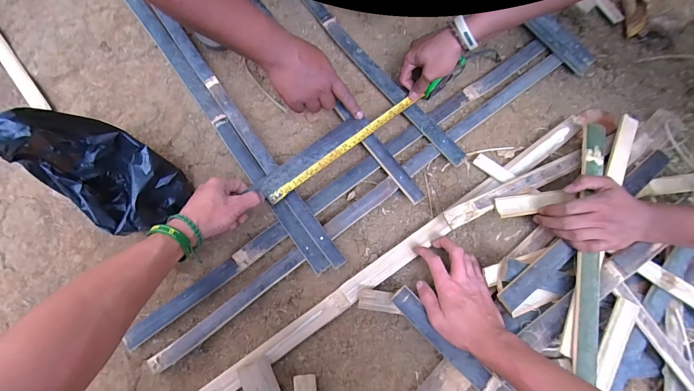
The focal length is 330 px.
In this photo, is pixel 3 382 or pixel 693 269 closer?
pixel 3 382

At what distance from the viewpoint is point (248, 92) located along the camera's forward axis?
2.005 ft

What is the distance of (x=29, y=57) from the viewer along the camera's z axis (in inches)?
23.59

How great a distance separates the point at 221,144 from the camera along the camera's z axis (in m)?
0.573

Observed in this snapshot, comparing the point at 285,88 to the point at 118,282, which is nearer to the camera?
the point at 118,282

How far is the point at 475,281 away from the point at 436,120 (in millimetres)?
279

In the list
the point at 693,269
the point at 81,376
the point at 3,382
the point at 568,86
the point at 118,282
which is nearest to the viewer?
the point at 3,382

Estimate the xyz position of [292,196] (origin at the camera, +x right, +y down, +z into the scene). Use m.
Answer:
(-0.086, 0.001, 0.518)

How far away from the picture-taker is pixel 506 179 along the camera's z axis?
0.534 metres

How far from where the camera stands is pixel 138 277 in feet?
1.044

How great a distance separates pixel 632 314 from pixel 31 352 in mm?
661

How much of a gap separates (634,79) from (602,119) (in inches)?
5.03

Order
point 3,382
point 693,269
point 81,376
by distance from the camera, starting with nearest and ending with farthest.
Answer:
point 3,382, point 81,376, point 693,269

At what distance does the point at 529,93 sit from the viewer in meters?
0.616

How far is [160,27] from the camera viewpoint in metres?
0.596

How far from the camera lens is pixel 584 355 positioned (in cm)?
41.5

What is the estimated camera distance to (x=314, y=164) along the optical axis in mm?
530

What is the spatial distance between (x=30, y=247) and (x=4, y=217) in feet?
0.249

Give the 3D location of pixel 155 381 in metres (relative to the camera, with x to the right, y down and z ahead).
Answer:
(-0.270, 0.263, 0.465)

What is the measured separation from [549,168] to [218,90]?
56.9cm

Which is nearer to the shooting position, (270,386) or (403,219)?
(270,386)

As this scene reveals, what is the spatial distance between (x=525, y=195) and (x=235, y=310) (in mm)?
477

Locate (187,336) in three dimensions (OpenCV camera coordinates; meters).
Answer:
(-0.230, 0.202, 0.473)
